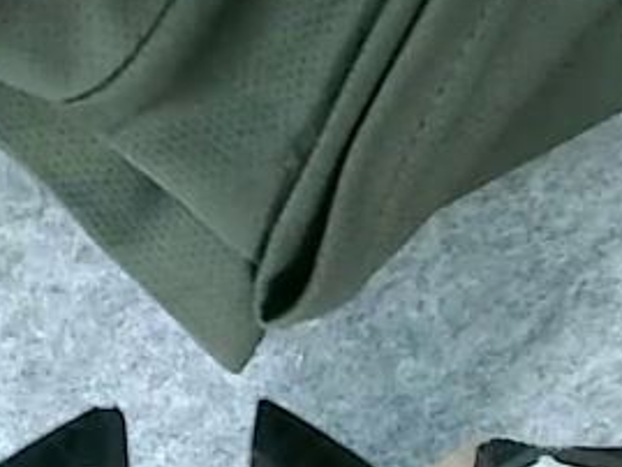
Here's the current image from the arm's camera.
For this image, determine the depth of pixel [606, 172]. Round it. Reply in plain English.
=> The distance from the camera to pixel [606, 172] is 18 cm.
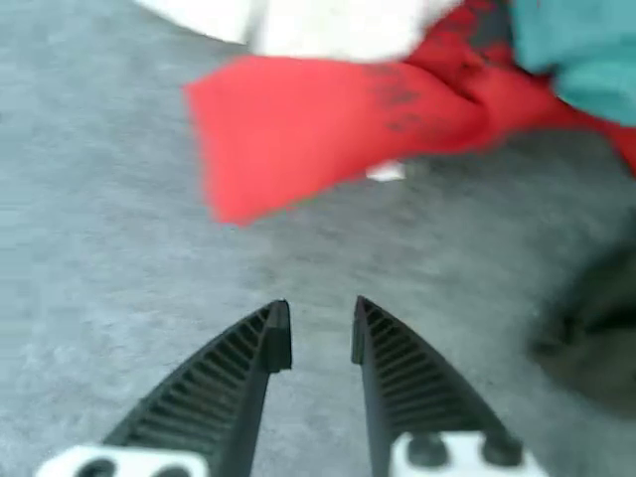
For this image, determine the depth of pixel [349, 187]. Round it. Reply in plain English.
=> The distance from the camera to pixel [349, 187] is 24 cm.
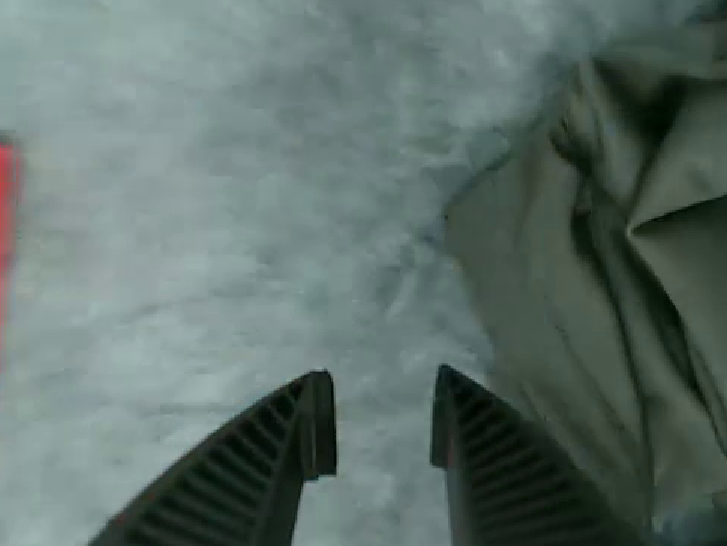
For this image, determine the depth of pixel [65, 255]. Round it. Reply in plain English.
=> The distance from the camera to pixel [65, 255] is 22 cm.
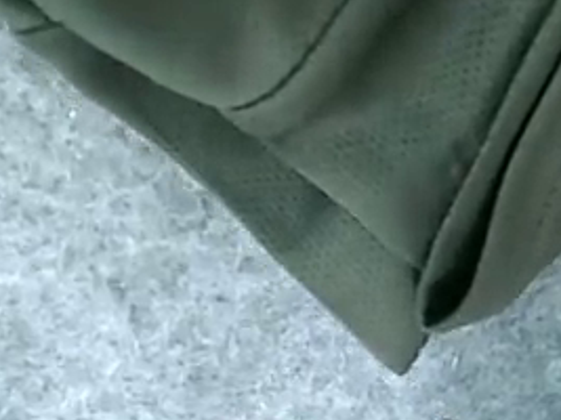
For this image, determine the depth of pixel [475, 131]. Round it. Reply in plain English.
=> The distance from the camera to pixel [475, 131] is 14 cm.
